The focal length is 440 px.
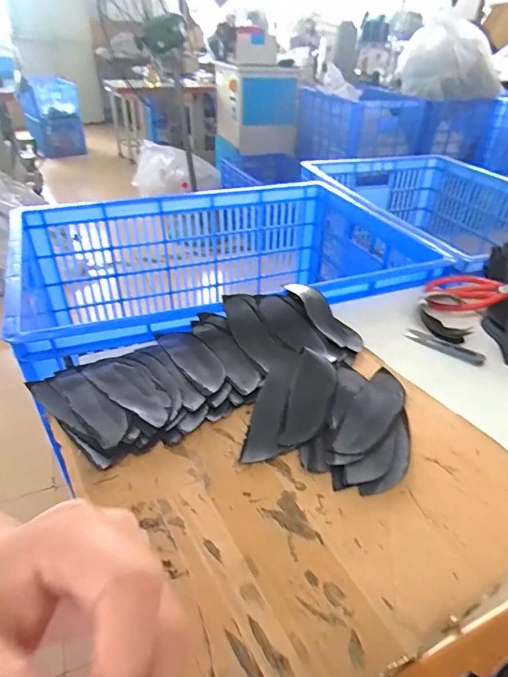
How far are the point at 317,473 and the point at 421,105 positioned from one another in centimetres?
267.8

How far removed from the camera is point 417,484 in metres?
0.37

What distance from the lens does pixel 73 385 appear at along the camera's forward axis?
470 mm

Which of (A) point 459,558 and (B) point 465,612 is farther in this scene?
(A) point 459,558

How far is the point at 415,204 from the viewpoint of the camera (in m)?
1.41

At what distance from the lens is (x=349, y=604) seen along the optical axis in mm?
295

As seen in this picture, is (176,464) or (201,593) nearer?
(201,593)

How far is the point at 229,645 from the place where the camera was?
0.28m

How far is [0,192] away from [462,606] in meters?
2.70

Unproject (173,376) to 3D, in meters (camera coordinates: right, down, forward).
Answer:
(-0.089, 0.043, 0.485)

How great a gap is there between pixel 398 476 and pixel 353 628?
136 mm

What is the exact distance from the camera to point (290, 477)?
0.38 metres

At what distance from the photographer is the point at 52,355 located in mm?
539

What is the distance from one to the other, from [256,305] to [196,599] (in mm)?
364

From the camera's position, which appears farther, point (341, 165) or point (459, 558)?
point (341, 165)

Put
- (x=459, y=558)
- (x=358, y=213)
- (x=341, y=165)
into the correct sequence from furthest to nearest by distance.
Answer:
(x=341, y=165) > (x=358, y=213) > (x=459, y=558)

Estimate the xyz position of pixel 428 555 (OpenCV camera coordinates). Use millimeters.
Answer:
(132, 165, 322)

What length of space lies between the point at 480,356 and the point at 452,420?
13.3cm

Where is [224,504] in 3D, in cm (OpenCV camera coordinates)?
(-2.5, 14.0, 36.4)

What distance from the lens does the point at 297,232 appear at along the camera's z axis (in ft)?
3.63

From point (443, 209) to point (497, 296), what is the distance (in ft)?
2.85

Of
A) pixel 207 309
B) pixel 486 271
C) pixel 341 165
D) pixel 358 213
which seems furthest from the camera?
pixel 341 165

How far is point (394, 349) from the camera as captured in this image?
1.863 ft
